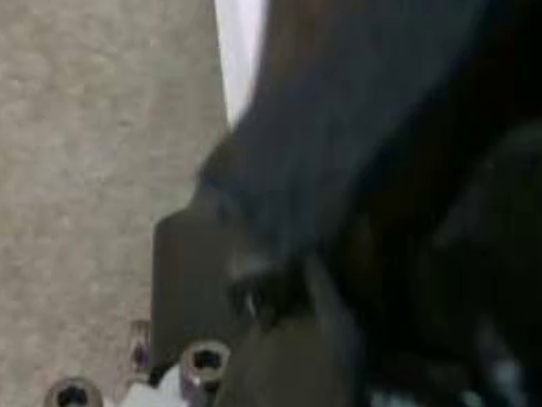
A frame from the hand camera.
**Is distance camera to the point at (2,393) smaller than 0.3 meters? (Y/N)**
Y.

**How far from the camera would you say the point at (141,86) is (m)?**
0.263 meters.

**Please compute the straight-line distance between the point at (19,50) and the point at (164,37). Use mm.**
57 millimeters.

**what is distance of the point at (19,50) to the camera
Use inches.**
9.3 inches.

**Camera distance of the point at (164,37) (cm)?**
26.5 centimeters.

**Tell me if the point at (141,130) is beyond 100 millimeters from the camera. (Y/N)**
Y.

